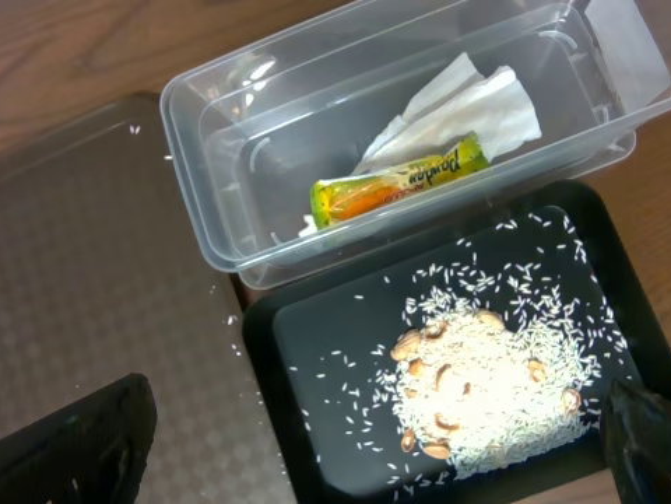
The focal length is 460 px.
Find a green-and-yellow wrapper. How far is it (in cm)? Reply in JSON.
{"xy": [404, 179], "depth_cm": 33.2}
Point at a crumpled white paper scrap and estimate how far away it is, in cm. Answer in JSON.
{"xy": [467, 104], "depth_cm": 33.9}
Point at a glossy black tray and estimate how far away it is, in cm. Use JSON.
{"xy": [308, 352], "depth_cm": 35.3}
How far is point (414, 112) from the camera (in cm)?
34.8
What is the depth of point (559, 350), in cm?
33.4
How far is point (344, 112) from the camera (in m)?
0.374
